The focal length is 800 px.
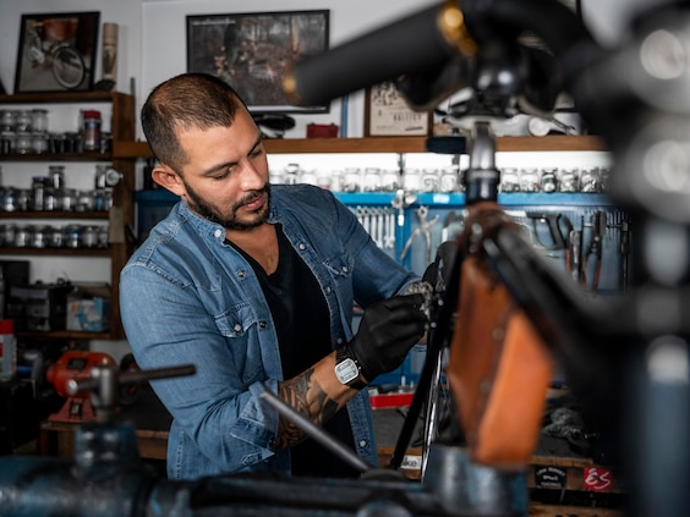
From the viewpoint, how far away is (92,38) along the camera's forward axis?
5472 mm

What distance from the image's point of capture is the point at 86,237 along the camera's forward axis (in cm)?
528

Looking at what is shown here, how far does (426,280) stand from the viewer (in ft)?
5.77

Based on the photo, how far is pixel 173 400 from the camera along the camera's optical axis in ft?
5.38

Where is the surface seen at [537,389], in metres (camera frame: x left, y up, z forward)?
(-0.13, -0.09, 0.52)

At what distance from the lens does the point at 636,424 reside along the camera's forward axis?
0.35 metres

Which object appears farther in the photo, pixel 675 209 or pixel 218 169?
pixel 218 169

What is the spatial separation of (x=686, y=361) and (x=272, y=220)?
176 cm

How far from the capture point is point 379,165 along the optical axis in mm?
5032

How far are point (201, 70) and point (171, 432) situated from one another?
152 inches

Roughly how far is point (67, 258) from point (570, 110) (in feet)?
11.5

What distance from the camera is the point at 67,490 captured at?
2.27ft

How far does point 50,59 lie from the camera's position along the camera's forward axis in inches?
215

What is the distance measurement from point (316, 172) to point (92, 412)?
192 centimetres

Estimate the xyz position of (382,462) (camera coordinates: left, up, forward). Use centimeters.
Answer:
(-16, -90, 352)

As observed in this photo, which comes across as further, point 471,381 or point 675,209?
point 471,381

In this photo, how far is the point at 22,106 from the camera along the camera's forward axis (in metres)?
5.55

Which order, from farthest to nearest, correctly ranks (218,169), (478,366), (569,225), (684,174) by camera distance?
(569,225), (218,169), (478,366), (684,174)

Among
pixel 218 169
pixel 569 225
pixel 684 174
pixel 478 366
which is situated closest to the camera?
pixel 684 174

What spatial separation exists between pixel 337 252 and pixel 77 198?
365 centimetres

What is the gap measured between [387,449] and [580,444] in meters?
0.83

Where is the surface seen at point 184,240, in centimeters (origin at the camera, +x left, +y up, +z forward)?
(38, 4, 189)
